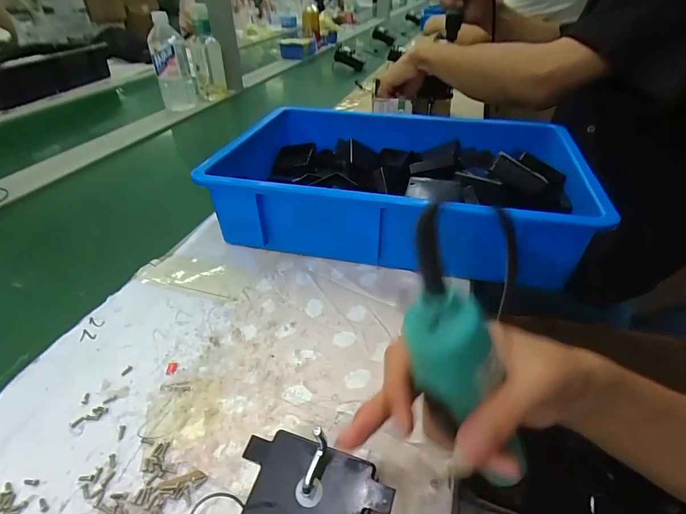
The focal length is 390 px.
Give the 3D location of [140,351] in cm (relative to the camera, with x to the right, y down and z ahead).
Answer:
(-17.6, 8.3, 33.8)

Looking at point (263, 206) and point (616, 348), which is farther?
point (616, 348)

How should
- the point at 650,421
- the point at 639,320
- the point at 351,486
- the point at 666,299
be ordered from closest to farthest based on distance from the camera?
1. the point at 351,486
2. the point at 650,421
3. the point at 666,299
4. the point at 639,320

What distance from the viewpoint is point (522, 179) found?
40.8cm

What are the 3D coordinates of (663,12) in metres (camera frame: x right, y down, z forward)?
(0.365, -0.279, 0.442)

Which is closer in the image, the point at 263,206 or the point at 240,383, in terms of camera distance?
the point at 240,383

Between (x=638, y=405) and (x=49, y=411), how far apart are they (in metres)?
0.412

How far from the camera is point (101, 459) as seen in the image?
0.865 feet

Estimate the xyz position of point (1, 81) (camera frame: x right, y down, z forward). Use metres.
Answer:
(-0.861, -0.444, 0.977)

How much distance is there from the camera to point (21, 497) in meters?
0.244

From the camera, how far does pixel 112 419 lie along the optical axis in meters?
0.287

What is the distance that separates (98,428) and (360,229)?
0.900 feet

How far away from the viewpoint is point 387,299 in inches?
15.22

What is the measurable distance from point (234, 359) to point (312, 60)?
54.20 inches

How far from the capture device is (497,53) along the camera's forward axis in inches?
20.94

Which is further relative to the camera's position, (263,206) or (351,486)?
(263,206)

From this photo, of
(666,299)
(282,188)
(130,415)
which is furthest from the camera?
(666,299)

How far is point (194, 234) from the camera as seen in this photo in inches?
18.68

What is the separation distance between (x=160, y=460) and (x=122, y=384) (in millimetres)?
81

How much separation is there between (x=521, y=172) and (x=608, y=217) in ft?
0.331

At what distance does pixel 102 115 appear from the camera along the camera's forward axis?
123.0 cm

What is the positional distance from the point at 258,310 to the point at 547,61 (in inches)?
18.87

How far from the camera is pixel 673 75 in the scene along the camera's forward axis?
0.451m
